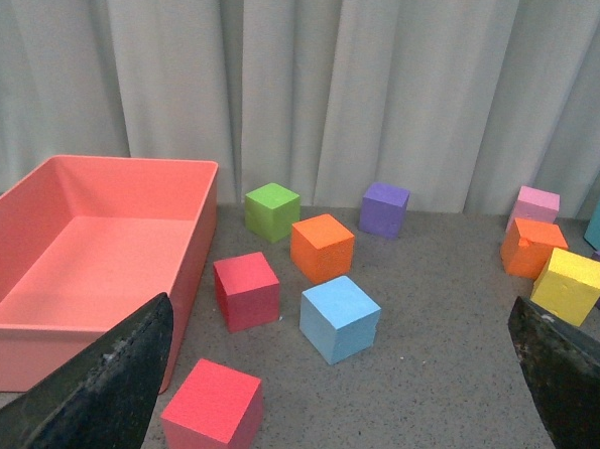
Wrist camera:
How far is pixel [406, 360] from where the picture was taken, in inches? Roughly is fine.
17 inches
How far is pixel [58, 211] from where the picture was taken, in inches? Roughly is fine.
24 inches
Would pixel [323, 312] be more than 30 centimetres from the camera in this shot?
yes
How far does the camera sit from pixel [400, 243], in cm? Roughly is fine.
63 centimetres
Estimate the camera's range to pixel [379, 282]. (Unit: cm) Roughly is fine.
55 centimetres
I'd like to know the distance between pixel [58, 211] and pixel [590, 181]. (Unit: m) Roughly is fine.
0.86 metres
